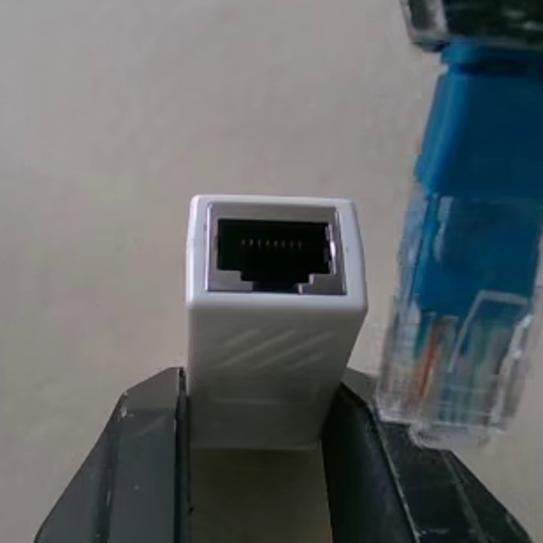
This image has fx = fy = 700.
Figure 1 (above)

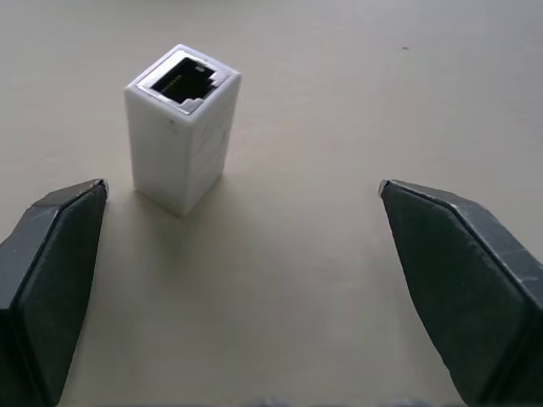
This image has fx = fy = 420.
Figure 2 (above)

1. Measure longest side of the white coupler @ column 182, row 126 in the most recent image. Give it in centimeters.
4.2 centimetres
